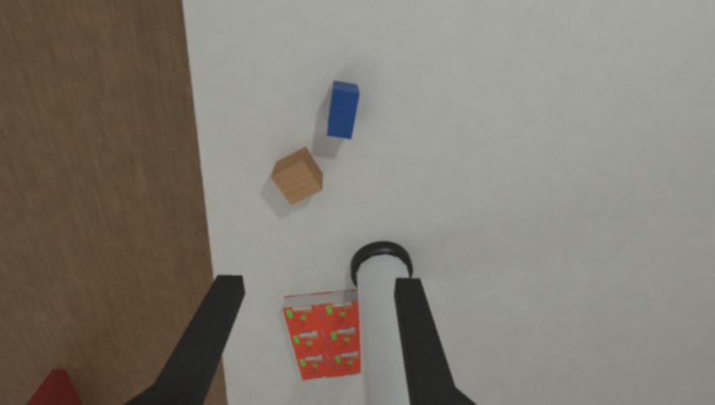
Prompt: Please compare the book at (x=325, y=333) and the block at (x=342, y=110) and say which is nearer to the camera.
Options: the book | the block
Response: the block

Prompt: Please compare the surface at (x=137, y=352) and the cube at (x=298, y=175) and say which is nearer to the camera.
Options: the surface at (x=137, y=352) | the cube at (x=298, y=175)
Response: the cube at (x=298, y=175)

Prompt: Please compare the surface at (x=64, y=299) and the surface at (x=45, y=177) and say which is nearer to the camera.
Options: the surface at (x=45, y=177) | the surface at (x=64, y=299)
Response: the surface at (x=45, y=177)

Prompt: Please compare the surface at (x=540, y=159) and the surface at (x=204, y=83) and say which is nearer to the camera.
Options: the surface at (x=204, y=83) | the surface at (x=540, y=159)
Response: the surface at (x=204, y=83)

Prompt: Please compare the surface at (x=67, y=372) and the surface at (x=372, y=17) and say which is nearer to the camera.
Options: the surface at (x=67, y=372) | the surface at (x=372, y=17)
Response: the surface at (x=372, y=17)

